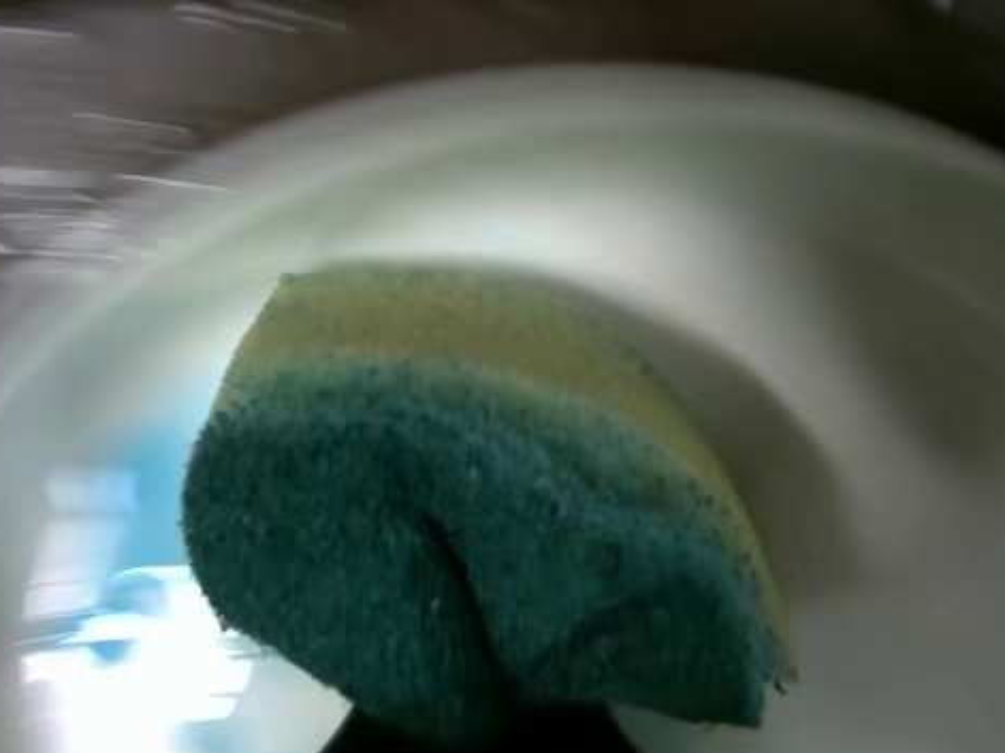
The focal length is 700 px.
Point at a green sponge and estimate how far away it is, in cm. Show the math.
Location: (470, 536)
Endpoints: (464, 274), (498, 727)
Span in pixels = √((498 − 464)² + (727 − 274)²) = 454 px
True span ≈ 4.9 cm
Depth = focal length × true span / span in pixels = 700 × 4.9 / 454 = 7.6 cm
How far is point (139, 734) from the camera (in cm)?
10.1
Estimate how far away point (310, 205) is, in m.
0.078
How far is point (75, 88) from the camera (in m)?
0.078
